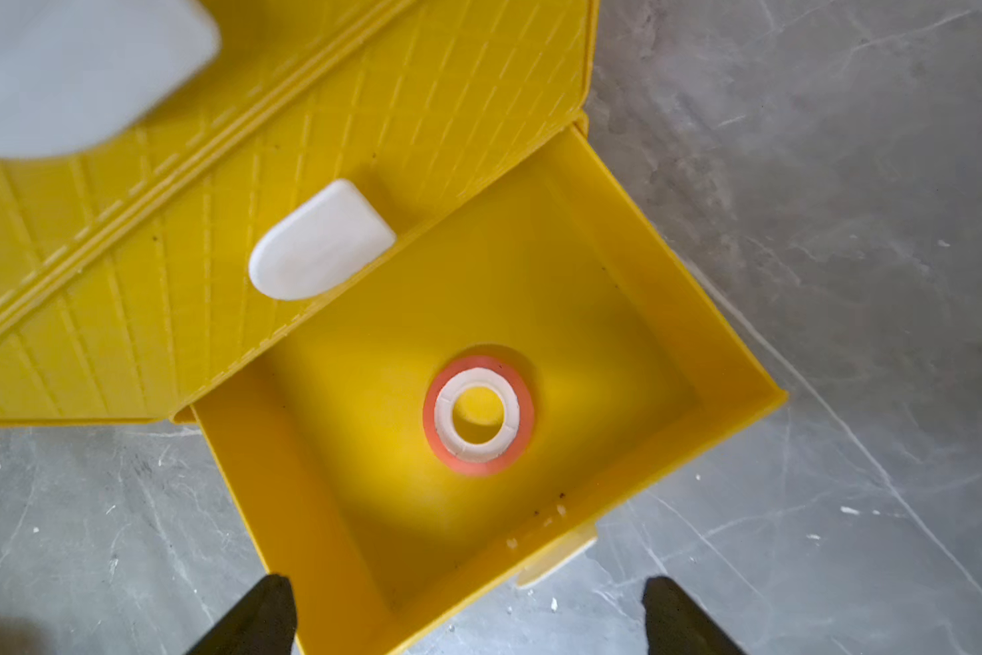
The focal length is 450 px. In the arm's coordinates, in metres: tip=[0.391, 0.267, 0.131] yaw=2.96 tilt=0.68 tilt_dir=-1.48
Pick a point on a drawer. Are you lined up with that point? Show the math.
Drawer: at (592, 329)
Going straight down, the gripper lands at: (516, 510)
Error right in the picture ≈ 0.038 m
Error up in the picture ≈ 0.078 m
Picture right, in the arm's axes = (cos(yaw), sin(yaw)) = (cos(2.96), sin(2.96)) = (-0.984, 0.181)
Picture up, in the arm's axes = (-sin(yaw), cos(yaw)) = (-0.181, -0.984)
Move = error right × picture right + error up × picture up = 0.038 × (-0.984, 0.181) + 0.078 × (-0.181, -0.984) = (-0.052, -0.070) m
Goal = tip + move = (0.391, 0.267) + (-0.052, -0.070) = (0.339, 0.197) m
Distance to move = √((-0.052)² + (-0.070)²) = 0.087 m
Lined up (within 0.02 m)? 0.087 ≥ 0.02, so no
